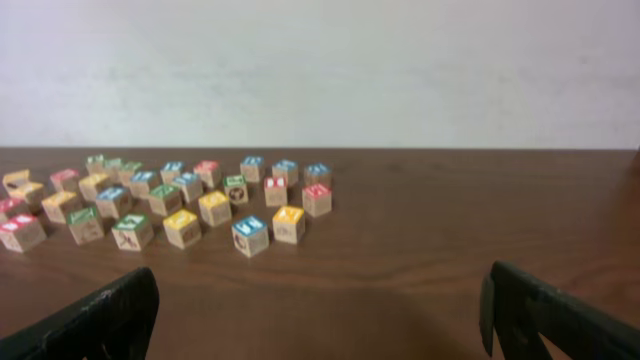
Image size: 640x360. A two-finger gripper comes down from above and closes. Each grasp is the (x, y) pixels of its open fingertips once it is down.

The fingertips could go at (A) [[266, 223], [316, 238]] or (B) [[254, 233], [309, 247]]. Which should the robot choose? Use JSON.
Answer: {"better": "A", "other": "blocked"}

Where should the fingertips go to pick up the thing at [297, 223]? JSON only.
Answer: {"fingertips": [[271, 225], [310, 234]]}

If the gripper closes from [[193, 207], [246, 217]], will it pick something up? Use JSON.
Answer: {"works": true}

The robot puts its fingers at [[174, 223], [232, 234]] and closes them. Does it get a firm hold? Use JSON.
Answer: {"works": false, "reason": "slips"}

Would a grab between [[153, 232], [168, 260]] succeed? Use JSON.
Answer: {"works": false, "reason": "slips"}

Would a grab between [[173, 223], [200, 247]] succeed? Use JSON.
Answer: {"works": true}

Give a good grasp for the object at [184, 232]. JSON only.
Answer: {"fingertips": [[171, 249], [207, 228]]}

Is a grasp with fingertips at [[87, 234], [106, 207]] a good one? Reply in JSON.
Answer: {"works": false, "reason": "finger_hits_object"}

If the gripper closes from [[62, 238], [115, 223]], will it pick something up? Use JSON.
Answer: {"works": true}

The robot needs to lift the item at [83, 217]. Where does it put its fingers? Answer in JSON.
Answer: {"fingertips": [[65, 239], [113, 223]]}

